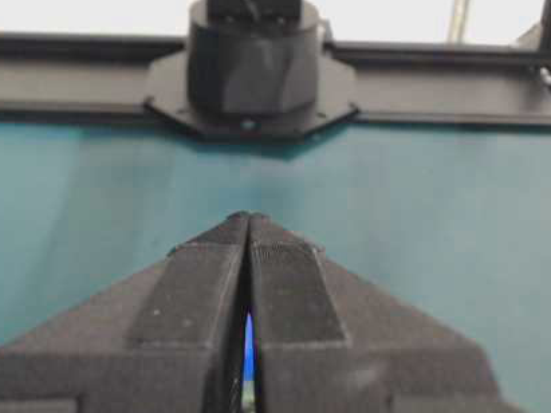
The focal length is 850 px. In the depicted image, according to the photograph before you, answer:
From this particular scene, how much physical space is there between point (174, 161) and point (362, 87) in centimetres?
22.4

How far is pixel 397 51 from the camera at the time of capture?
85.7 cm

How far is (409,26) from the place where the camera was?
1219 mm

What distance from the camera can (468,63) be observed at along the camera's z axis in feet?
2.83

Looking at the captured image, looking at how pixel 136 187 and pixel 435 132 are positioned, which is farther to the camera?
pixel 435 132

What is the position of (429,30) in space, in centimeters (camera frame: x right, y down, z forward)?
(22.0, -25.2, 122.1)

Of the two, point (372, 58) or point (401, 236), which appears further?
point (372, 58)

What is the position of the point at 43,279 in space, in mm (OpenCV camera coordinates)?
(-145, 46, 534)

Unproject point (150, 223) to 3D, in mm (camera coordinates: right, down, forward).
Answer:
(-86, 12, 591)

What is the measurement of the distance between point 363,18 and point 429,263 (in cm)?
72.4

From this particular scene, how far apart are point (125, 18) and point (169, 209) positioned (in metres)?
0.67

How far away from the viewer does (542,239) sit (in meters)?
0.59

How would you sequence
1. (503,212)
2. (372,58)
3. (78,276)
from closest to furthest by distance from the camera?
(78,276) < (503,212) < (372,58)

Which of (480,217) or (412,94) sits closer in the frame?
(480,217)

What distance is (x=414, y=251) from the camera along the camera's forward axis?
572 millimetres

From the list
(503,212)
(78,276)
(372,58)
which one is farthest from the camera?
(372,58)

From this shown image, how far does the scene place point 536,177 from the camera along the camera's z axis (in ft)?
2.17

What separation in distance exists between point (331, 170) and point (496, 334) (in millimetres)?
208

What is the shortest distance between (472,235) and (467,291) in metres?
0.07

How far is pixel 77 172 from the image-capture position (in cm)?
64.8

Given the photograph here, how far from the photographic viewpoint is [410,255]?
0.57 meters

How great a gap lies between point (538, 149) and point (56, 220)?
387 millimetres

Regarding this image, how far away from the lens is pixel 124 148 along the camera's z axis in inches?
26.95
